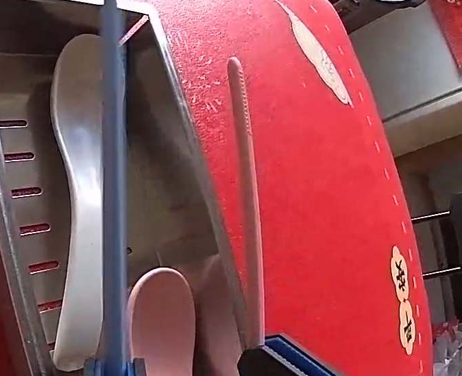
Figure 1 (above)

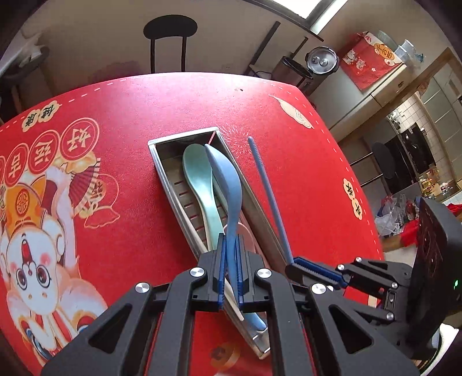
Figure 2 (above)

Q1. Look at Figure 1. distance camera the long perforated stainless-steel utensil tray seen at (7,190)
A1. 4.5 inches

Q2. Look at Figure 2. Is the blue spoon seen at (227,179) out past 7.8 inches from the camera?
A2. no

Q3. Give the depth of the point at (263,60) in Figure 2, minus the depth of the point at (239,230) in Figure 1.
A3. 33.5 inches

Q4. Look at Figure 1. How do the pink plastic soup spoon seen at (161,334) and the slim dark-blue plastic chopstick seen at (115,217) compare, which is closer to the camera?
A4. the slim dark-blue plastic chopstick

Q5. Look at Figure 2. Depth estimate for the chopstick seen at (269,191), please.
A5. 6.3 inches

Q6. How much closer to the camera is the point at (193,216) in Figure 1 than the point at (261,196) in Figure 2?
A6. 3.3 inches

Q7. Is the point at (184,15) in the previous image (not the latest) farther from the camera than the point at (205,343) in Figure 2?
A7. yes

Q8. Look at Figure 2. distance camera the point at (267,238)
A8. 8.2 inches

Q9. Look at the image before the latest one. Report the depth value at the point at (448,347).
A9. 93.9 inches

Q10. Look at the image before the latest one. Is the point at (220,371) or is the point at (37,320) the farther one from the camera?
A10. the point at (220,371)

